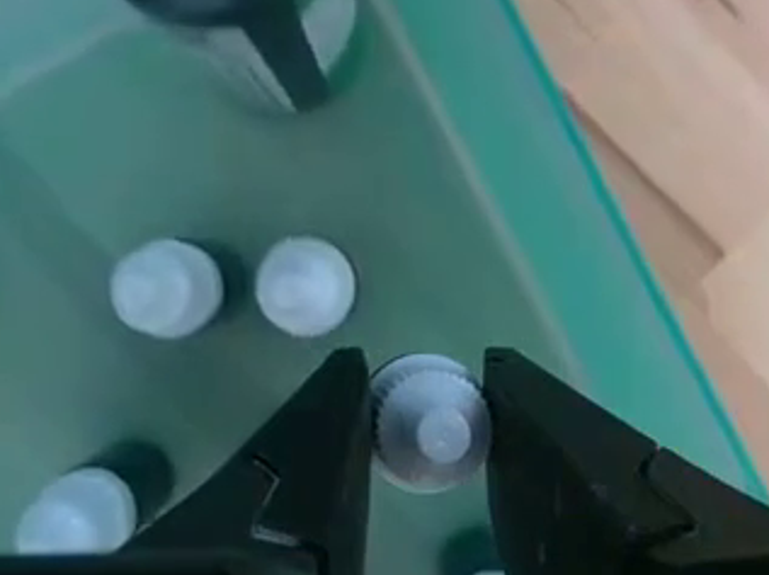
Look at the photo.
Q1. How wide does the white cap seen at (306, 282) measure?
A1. About 0.017 m

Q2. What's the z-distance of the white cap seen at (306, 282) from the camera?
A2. About 0.134 m

